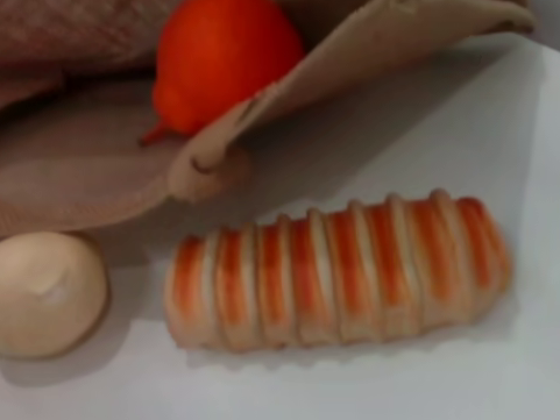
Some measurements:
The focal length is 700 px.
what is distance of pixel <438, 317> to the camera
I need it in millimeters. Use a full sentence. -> The z-distance from the camera to pixel <438, 317> is 280 mm.
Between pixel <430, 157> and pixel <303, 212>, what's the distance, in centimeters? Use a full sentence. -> The vector from pixel <430, 157> to pixel <303, 212> has a length of 6.7 cm.
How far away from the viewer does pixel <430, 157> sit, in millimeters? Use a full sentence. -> Pixel <430, 157> appears at a camera distance of 344 mm.
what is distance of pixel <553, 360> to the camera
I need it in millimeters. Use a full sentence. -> The distance between the lens and pixel <553, 360> is 271 mm.
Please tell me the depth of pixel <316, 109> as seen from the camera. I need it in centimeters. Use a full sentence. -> The estimated depth of pixel <316, 109> from the camera is 37.8 cm.
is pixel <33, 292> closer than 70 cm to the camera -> yep
